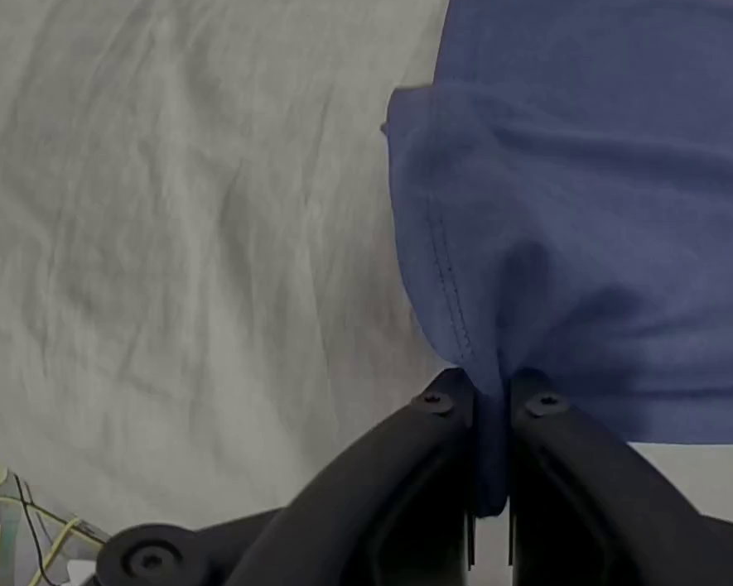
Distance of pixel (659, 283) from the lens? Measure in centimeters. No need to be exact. Close to 17 cm.
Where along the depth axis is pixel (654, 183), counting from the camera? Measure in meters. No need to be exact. 0.18 m.
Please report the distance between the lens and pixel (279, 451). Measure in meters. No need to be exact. Looks like 0.17 m.
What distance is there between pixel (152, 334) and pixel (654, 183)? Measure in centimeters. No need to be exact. About 23 cm, straight-line.
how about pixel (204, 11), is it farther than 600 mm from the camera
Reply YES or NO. NO.
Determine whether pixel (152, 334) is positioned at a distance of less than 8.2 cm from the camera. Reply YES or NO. NO.
